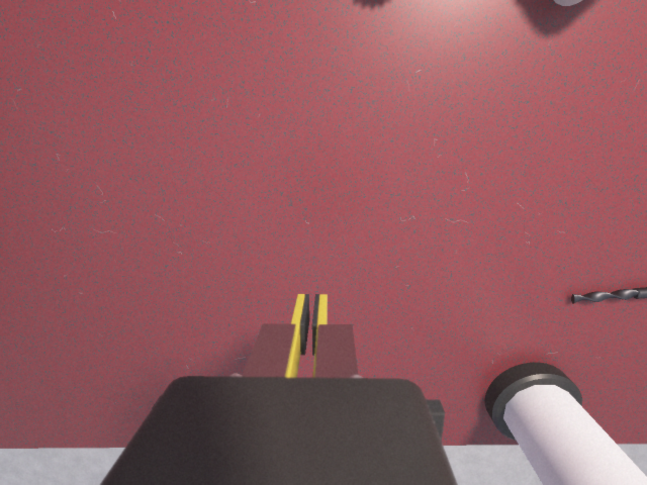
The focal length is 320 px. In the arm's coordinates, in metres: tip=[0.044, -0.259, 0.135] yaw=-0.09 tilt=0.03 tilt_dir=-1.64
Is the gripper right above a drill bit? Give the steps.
Drill bit: pixel (615, 294)
Going straight down, the gripper lands at: (320, 236)
Error right in the image ≈ 0.273 m
Error up in the image ≈ -0.056 m
Image right, in the arm's axes = (cos(yaw), sin(yaw)) = (cos(-0.09), sin(-0.09)) = (0.996, -0.090)
Image up, in the arm's axes = (-sin(yaw), cos(yaw)) = (0.090, 0.996)
Move = error right × image right + error up × image up = 0.273 × (0.996, -0.090) + (-0.056) × (0.090, 0.996) = (0.267, -0.080) m
Goal = tip + move = (0.044, -0.259) + (0.267, -0.080) = (0.311, -0.339) m
Length of the move = √(0.267² + (-0.080)²) = 0.279 m
Lined up (within 0.02 m)? 0.279 ≥ 0.02, so no
